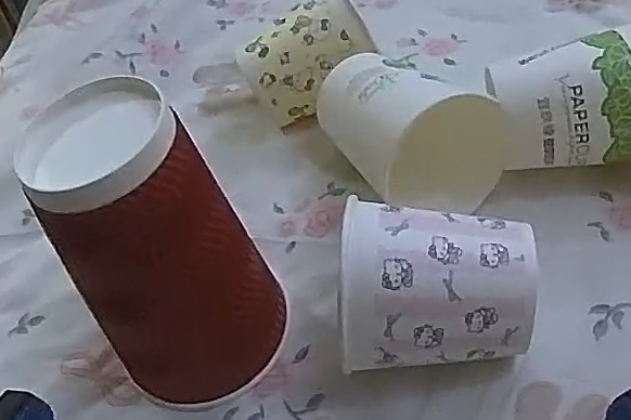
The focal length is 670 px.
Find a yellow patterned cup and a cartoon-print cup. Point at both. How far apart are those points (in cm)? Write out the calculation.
Yellow patterned cup: at (297, 55), depth ≈ 35.0 cm
Cartoon-print cup: at (441, 285), depth ≈ 23.1 cm
Difference in the image plane ≈ 12.2 cm
Depth difference = 35.0 − 23.1 = 11.9 cm
Total distance = √(difference in the image plane² + depth difference²) = √(12.2² + 11.9²) = 17.0 cm
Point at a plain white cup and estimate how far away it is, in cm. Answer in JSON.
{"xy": [411, 131], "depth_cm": 27.3}
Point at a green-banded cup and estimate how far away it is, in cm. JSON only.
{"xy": [584, 112], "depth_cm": 27.8}
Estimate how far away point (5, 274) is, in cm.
35.3
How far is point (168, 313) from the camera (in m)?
0.241
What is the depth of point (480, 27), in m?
0.415
